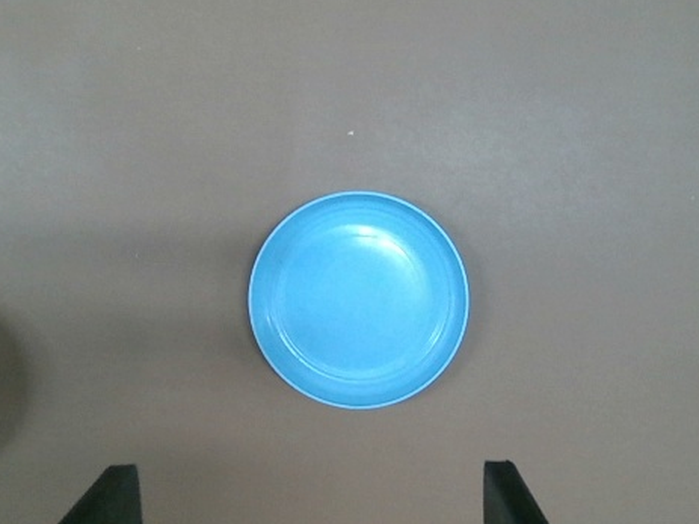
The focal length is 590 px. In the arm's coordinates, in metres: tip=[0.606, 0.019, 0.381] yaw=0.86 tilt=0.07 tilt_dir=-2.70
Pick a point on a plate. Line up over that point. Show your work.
Plate: at (358, 281)
Going straight down, the gripper lands at: (360, 289)
Offset right in the picture ≈ -0.002 m
Offset up in the picture ≈ 0.007 m
Picture right, in the arm's axes = (cos(yaw), sin(yaw)) = (cos(0.86), sin(0.86)) = (0.652, 0.758)
Picture up, in the arm's axes = (-sin(yaw), cos(yaw)) = (-0.758, 0.652)
Move = offset right × picture right + offset up × picture up = -0.002 × (0.652, 0.758) + 0.007 × (-0.758, 0.652) = (-0.007, 0.003) m
New position = tip + move = (0.606, 0.019) + (-0.007, 0.003) = (0.599, 0.022) m
Length of the move = √((-0.007)² + 0.003²) = 0.008 m
Lined up already (within 0.02 m)? 0.008 < 0.02, so yes
